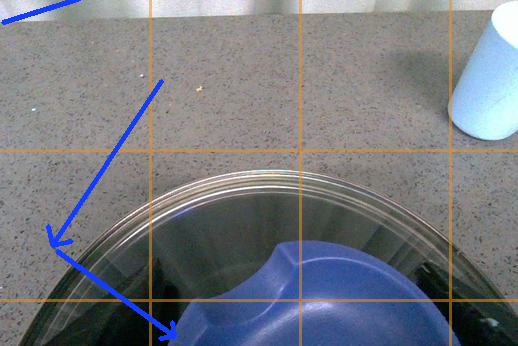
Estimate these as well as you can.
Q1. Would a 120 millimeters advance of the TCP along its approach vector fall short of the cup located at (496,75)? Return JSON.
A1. {"answer": true}

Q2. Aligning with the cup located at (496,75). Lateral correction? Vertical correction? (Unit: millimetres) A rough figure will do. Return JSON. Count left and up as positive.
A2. {"left_mm": -164, "up_mm": 26}

